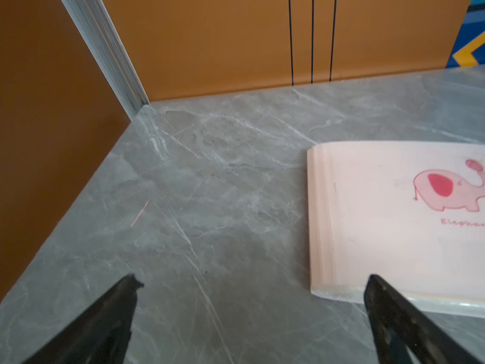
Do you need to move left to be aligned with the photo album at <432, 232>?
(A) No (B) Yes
A
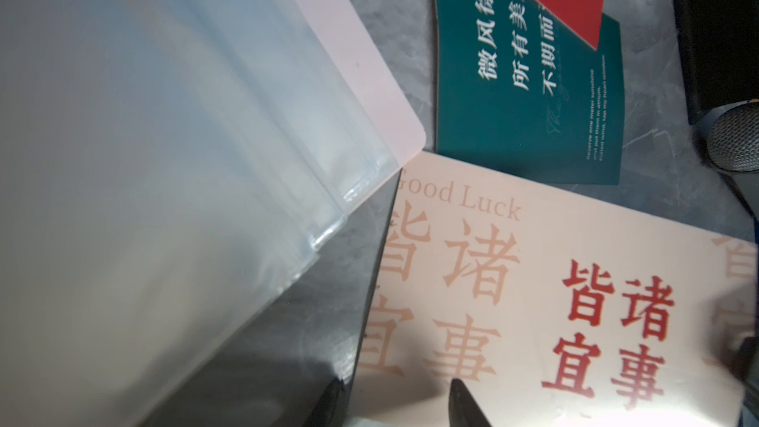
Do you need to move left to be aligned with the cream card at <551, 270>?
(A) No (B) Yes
A
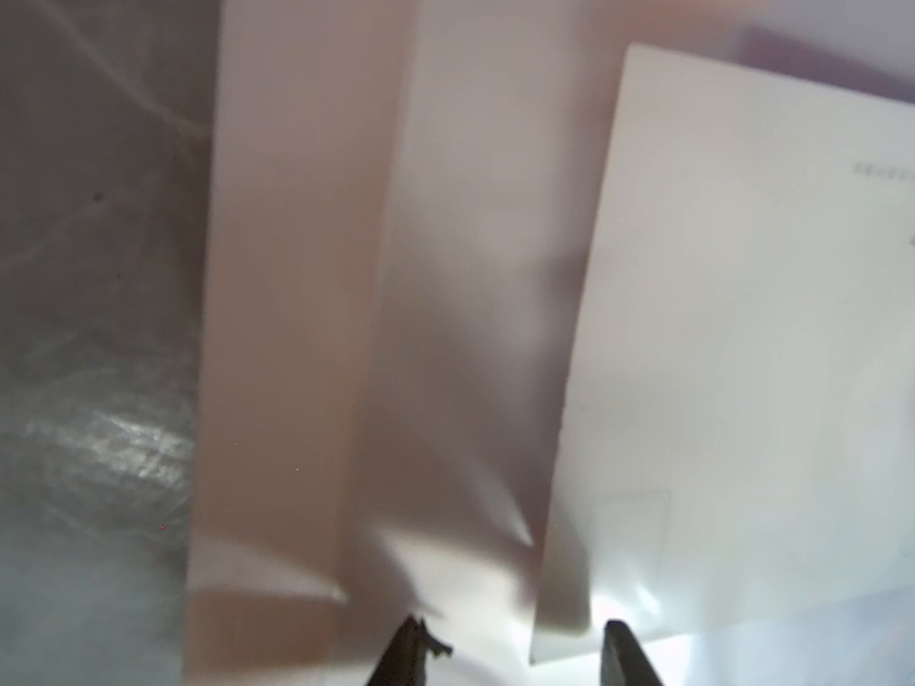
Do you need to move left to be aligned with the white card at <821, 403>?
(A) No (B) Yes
A
